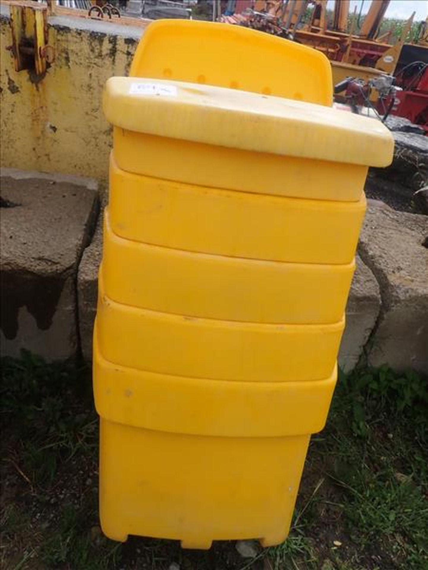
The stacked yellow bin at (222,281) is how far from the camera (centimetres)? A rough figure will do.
~230 cm
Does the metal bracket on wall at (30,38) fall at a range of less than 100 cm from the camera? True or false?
false
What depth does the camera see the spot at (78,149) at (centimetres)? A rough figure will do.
~403 cm
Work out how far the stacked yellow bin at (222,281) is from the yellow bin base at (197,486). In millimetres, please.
~768 mm
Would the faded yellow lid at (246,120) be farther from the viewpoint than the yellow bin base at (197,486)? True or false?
false
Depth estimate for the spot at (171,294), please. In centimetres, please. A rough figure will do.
~232 cm
